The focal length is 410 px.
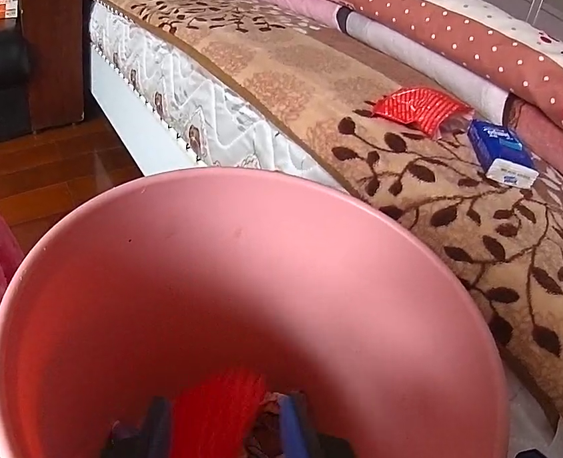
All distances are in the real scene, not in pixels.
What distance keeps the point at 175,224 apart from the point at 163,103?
1.814 feet

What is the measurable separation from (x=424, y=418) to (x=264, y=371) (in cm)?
14.4

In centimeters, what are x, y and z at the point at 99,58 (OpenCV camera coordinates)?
(-49.6, -51.4, 103.5)

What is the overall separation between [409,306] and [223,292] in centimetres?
11.8

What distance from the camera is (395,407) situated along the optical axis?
22.9cm

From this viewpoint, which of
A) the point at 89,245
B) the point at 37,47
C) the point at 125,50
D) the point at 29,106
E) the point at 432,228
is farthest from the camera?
the point at 29,106

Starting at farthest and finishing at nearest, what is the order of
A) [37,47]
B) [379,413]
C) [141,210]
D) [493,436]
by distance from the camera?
[37,47], [379,413], [141,210], [493,436]

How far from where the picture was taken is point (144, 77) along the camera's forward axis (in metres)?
0.758

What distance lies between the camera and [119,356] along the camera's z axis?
0.722 ft

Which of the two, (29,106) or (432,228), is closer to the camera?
(432,228)

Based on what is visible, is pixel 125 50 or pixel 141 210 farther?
pixel 125 50

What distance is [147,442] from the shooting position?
81mm

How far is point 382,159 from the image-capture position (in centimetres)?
36.1

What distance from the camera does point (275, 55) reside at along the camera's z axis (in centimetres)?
50.8

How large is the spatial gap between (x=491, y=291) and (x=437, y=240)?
0.060 metres

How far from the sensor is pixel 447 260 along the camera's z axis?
30.4 cm

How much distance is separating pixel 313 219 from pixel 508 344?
0.564ft

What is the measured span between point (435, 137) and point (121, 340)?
13.37 inches

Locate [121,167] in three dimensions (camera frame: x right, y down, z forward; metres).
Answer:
(-0.443, -0.184, 1.097)

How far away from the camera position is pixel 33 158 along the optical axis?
1.051 m

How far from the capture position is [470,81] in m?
0.490

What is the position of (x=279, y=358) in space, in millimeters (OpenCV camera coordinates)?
(0, 98, 302)

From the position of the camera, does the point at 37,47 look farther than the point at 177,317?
Yes
